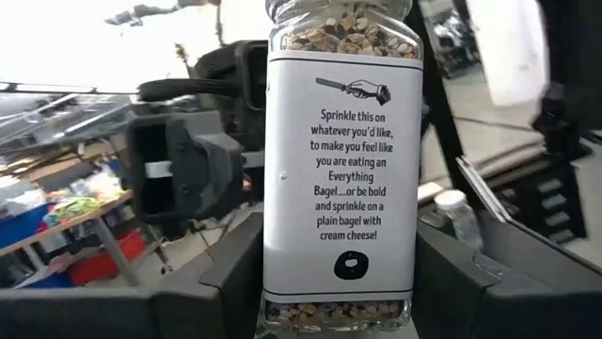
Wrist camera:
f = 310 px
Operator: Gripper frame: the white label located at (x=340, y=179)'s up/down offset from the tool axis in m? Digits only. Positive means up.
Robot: +0.028
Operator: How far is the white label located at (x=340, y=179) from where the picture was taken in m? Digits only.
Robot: 0.076
